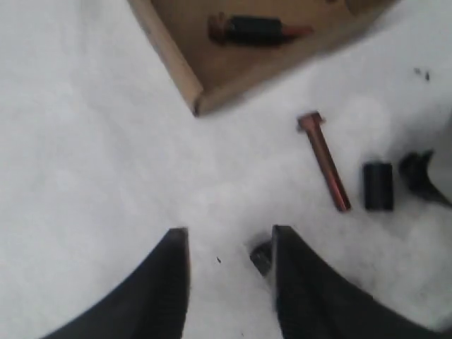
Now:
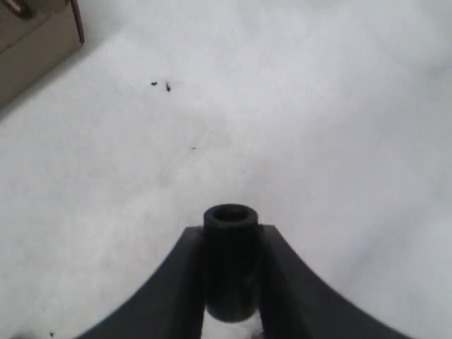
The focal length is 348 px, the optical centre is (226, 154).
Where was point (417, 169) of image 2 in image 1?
out of view
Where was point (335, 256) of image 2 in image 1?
out of view
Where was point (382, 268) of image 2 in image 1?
out of view
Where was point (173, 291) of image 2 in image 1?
on the gripper
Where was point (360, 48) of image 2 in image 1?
out of view
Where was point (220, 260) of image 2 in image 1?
moved
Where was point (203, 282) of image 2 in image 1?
on the gripper
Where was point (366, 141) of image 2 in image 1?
out of view
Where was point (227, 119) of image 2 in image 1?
out of view
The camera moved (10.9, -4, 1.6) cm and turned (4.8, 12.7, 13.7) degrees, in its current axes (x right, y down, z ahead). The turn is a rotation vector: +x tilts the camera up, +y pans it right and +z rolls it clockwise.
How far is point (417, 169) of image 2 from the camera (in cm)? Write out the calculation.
Same point in image 1: out of view, so can't triangulate
Depth by eye ~ 32.3 cm
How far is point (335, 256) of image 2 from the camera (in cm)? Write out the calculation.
Same point in image 1: out of view, so can't triangulate
Depth by eye ~ 28.1 cm
